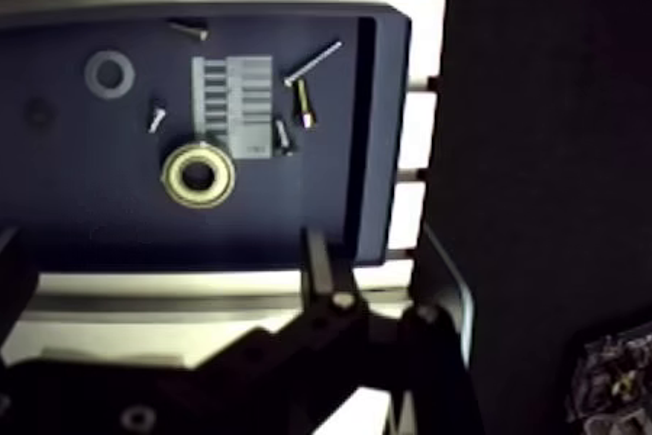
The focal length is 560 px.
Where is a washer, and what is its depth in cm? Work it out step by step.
Location: (196, 195)
Endpoints: (161, 175), (233, 175)
Size in the image = 233 - 161 = 72 px
Actual size ~ 3.4 cm
Distance from the camera = focal length * actual size / size in the image = 560 * 3.4 / 72 = 26.4 cm
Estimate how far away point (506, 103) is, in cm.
124.1
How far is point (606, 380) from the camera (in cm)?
161.4
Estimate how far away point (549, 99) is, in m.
1.25
